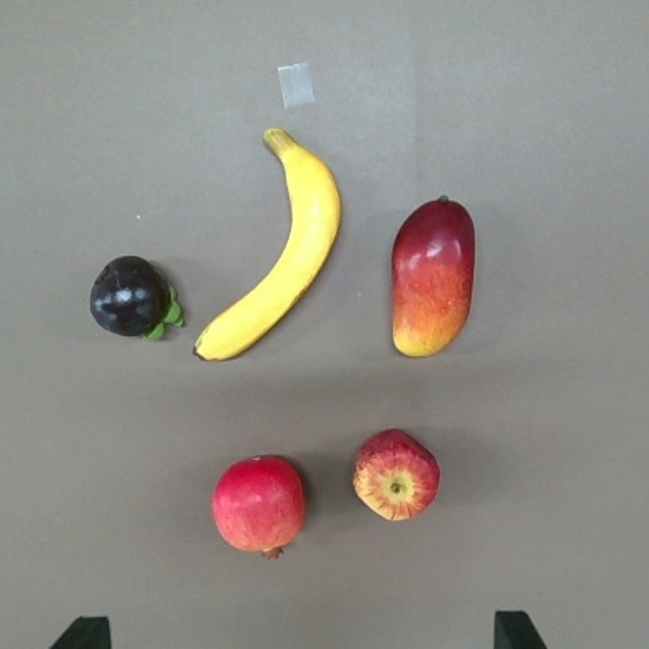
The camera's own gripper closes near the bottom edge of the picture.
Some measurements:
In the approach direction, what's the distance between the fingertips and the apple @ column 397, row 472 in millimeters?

Something like 343mm.

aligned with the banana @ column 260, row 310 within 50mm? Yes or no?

No

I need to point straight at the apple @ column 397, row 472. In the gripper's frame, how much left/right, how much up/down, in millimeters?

It's 48mm right and 38mm down.

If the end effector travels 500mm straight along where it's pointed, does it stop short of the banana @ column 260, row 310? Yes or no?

No

